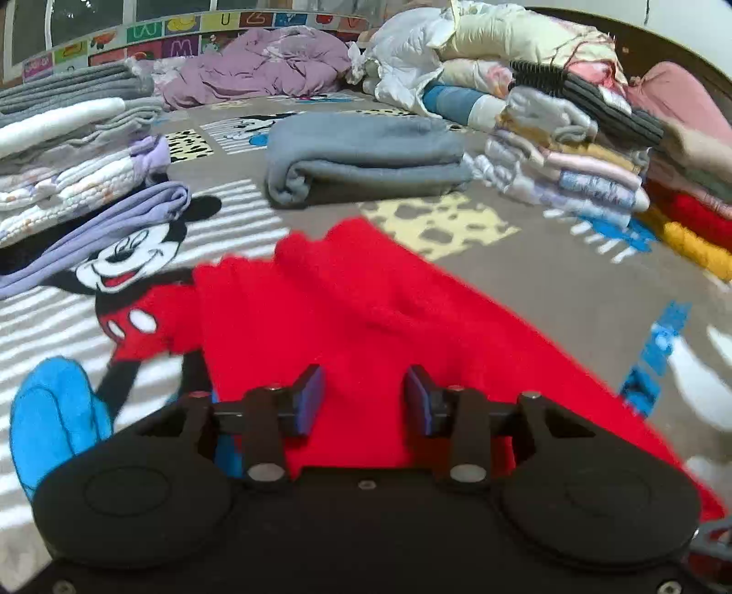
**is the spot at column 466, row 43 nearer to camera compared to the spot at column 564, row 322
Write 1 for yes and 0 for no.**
0

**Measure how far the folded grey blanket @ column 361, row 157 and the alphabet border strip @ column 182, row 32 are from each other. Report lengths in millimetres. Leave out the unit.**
1377

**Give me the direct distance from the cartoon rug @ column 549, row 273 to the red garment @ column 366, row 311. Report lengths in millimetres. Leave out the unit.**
190

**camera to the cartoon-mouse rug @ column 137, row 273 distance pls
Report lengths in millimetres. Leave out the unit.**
219

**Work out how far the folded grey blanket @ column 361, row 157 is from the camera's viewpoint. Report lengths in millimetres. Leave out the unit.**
307

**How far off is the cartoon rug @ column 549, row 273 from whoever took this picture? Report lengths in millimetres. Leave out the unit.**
270

